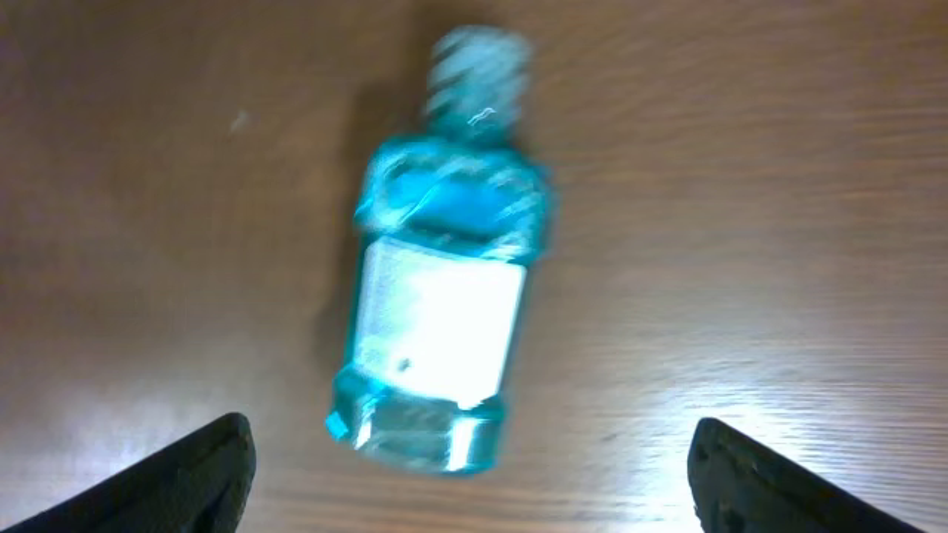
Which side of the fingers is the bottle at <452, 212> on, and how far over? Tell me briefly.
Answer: Maybe 0.7cm left.
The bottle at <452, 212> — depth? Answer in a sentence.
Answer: I'd say 17.9cm.
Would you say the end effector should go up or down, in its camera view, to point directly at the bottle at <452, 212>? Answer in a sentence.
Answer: It has to go up to point at the bottle at <452, 212>.
